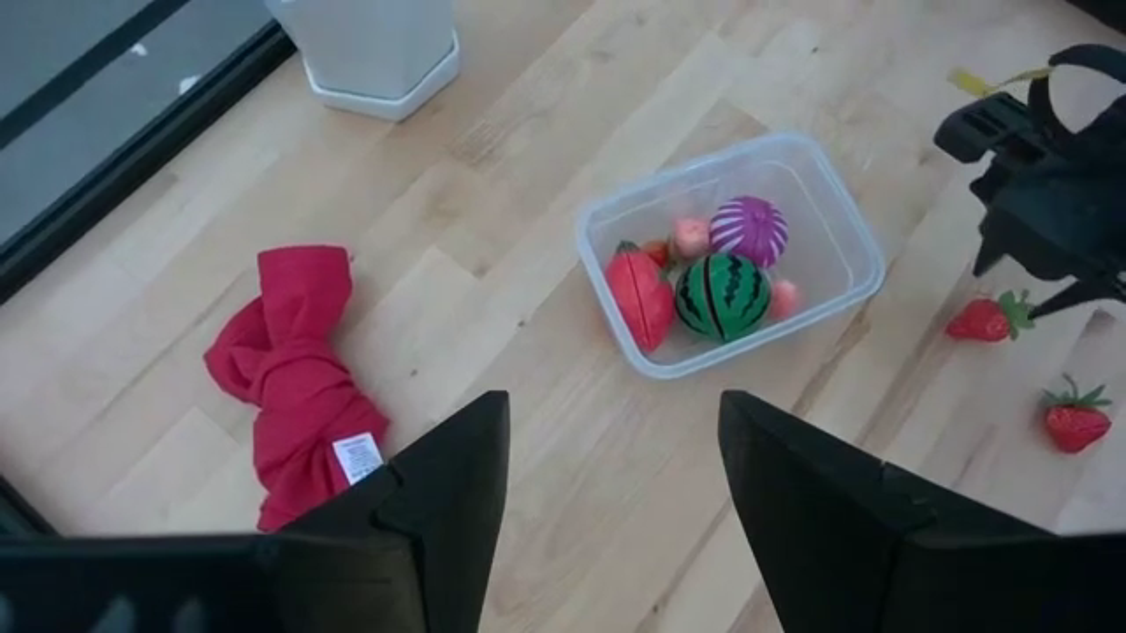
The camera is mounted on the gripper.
In the image, the purple ball @ 748,222 is, relative to the red cloth @ 271,361, on the right.
For the toy strawberry @ 991,322 to get to the striped green ball @ 725,283, it must be dragged across the image to the left.
Looking at the image, the red cloth @ 271,361 is positioned relative to the purple ball @ 748,222 in this vertical direction: down.
The vertical direction in the picture that takes the purple ball @ 748,222 to the toy strawberry @ 991,322 is down.
